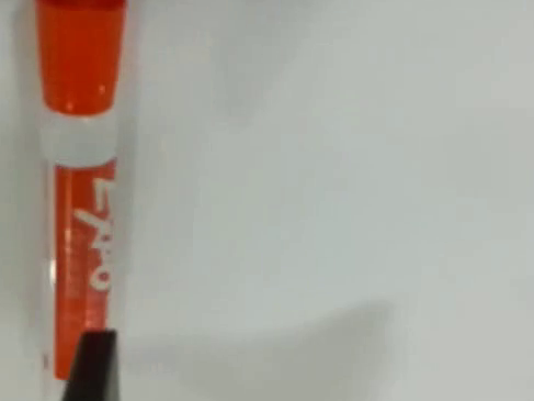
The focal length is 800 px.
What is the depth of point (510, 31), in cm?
15.8
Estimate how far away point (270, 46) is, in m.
0.163
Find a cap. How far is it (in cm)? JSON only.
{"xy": [80, 6], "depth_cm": 15.2}
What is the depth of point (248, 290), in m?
0.202
